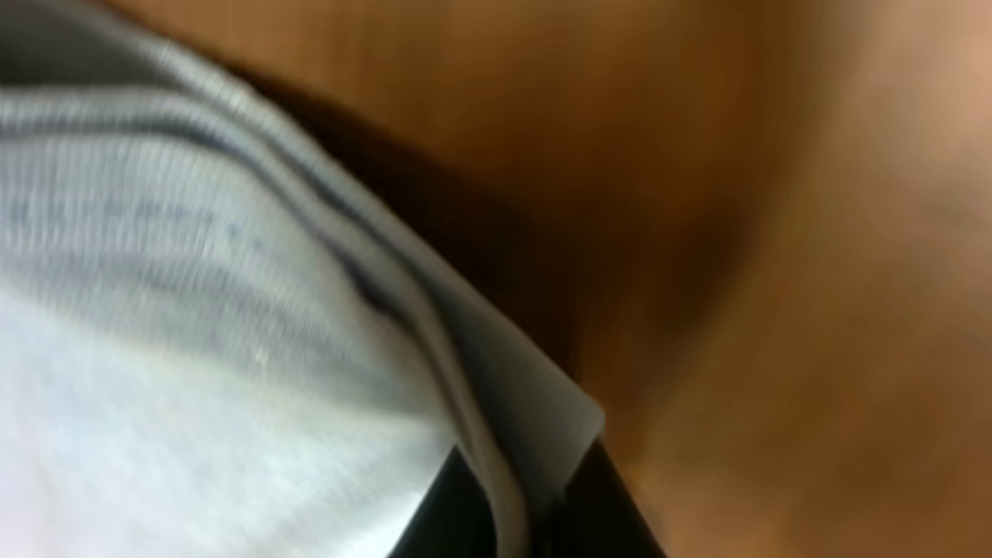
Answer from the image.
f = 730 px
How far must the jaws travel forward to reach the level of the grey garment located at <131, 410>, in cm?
1.3 centimetres
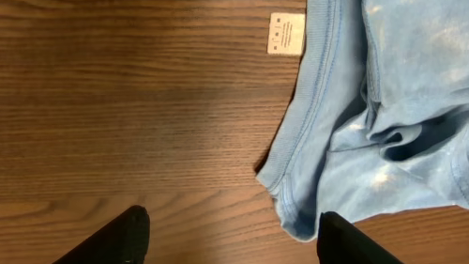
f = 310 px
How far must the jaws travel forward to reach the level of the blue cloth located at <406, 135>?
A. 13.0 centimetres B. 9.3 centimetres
A.
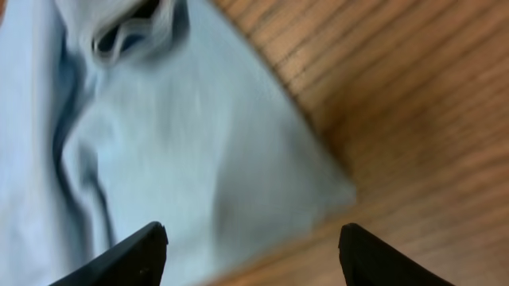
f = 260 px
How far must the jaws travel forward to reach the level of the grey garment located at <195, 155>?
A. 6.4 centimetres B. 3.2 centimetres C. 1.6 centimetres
A.
